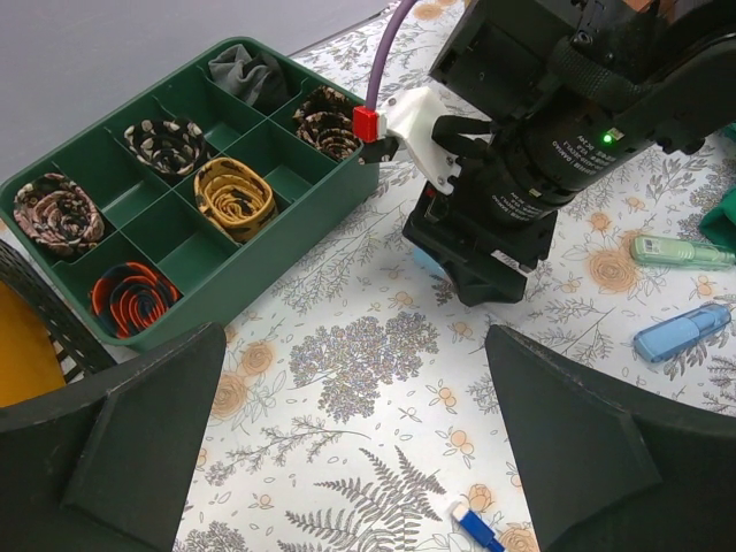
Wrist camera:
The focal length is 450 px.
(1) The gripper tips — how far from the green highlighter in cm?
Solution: 37.1
